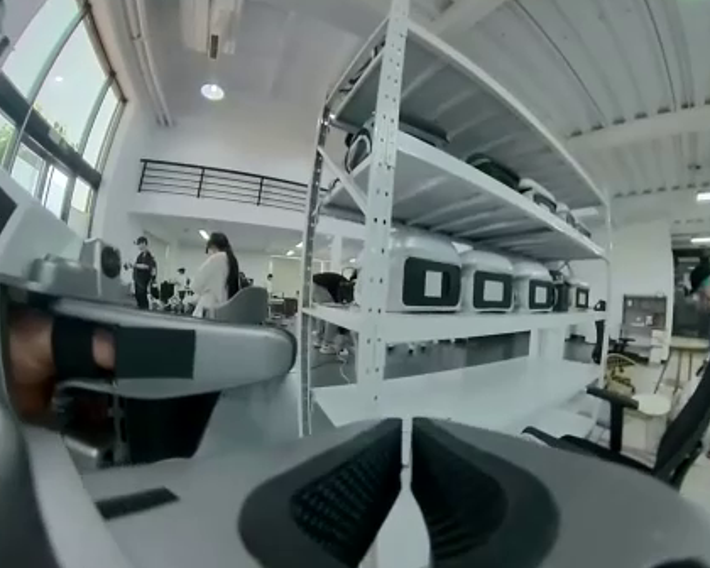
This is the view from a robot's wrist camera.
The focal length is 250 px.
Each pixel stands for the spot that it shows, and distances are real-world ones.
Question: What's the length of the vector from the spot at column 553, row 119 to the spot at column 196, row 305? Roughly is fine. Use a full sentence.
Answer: The spot at column 553, row 119 and the spot at column 196, row 305 sit about 357 cm from each other.

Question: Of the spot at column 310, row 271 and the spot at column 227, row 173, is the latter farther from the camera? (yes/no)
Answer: yes

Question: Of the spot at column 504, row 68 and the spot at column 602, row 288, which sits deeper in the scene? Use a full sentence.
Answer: Between the spot at column 504, row 68 and the spot at column 602, row 288, the greater distance from the camera belongs to the spot at column 602, row 288.

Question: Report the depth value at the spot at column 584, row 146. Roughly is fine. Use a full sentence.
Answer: Along the camera's viewing axis, the spot at column 584, row 146 is 181 cm out.

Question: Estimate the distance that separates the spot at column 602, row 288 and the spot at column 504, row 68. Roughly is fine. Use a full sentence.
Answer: Measured in 3D, the distance from the spot at column 602, row 288 to the spot at column 504, row 68 is 434 cm.

